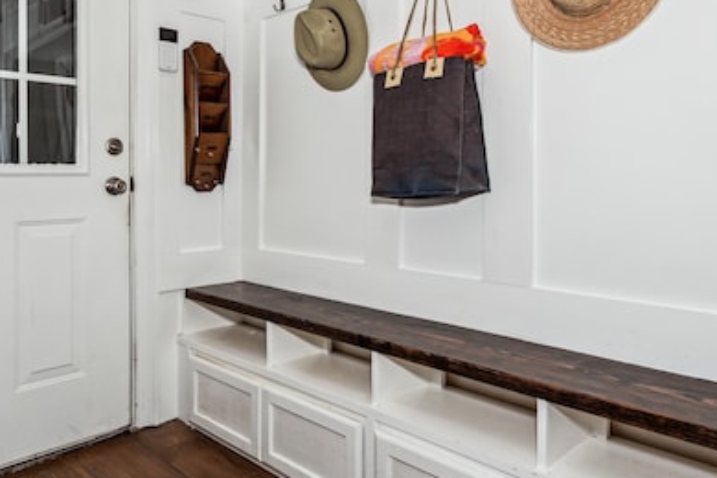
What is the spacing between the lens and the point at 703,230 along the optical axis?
148 centimetres

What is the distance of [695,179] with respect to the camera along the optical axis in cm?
148

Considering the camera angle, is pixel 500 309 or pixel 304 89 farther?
pixel 304 89

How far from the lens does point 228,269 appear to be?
2681 millimetres

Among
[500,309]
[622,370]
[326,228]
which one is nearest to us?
[622,370]

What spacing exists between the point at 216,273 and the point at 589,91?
5.37ft

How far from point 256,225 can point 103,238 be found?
61 centimetres

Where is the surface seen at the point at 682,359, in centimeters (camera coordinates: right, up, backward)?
(74, -27, -152)

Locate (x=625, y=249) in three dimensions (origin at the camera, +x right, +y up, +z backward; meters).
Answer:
(0.66, -0.02, -1.60)

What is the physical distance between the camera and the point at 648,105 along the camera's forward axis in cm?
154

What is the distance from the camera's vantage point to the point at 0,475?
2107 millimetres

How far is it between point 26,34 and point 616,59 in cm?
184

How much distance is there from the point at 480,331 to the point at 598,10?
929mm

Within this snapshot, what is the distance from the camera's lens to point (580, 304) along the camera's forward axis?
1.68m

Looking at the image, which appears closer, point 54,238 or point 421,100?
point 421,100

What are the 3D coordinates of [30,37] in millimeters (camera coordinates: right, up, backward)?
(-1112, 681, -2042)

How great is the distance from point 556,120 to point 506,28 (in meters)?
0.31

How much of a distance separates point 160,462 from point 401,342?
1.03 meters

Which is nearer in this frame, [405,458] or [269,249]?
[405,458]

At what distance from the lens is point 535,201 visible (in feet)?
5.79

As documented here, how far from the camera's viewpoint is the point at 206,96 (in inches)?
96.5

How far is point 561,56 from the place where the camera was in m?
1.68

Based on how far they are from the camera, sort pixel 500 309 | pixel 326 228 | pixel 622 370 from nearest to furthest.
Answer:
pixel 622 370
pixel 500 309
pixel 326 228
